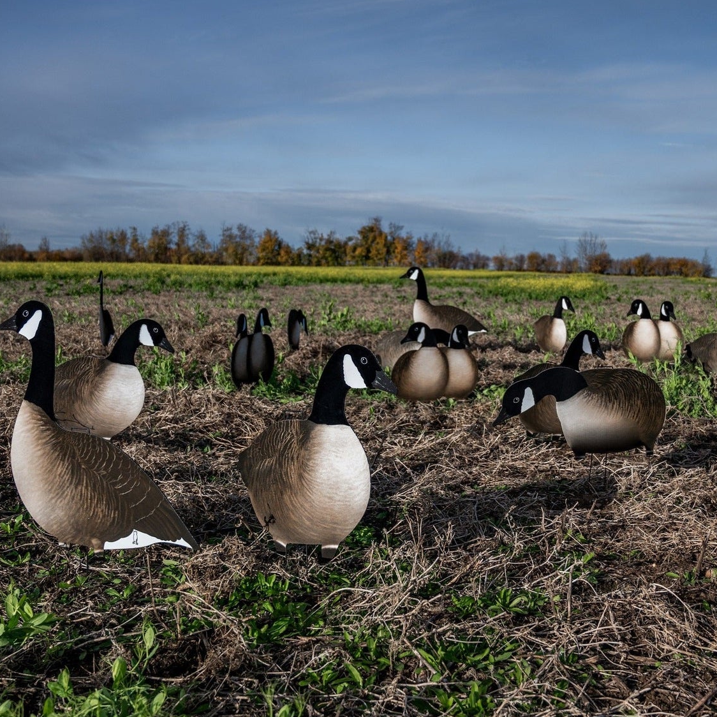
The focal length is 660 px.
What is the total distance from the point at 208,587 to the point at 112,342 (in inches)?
324

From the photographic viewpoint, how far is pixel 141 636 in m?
3.52

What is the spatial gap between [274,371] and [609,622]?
633cm

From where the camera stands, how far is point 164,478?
562cm

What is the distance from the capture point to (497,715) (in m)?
2.86

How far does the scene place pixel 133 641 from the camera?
3482mm

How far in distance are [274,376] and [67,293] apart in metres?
15.9

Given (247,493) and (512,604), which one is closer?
(512,604)

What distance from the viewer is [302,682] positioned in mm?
3116

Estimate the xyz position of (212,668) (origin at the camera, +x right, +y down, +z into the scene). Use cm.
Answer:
(-69, 146, 323)

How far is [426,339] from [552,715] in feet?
16.8

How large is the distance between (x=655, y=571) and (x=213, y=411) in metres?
4.71

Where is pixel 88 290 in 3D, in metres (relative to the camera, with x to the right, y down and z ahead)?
(-9.35, -2.38, 23.27)

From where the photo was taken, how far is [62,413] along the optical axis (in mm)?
5786

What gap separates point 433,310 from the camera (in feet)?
36.5

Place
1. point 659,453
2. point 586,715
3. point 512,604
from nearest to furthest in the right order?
1. point 586,715
2. point 512,604
3. point 659,453

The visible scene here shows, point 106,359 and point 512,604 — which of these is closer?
point 512,604

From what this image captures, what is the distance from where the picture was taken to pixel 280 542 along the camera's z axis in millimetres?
4142

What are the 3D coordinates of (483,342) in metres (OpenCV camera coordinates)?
(2.41, -0.32, 12.67)

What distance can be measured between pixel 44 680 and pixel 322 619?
1.33 meters

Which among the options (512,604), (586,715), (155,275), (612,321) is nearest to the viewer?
(586,715)

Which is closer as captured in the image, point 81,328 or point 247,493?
point 247,493

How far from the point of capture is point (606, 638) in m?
3.45
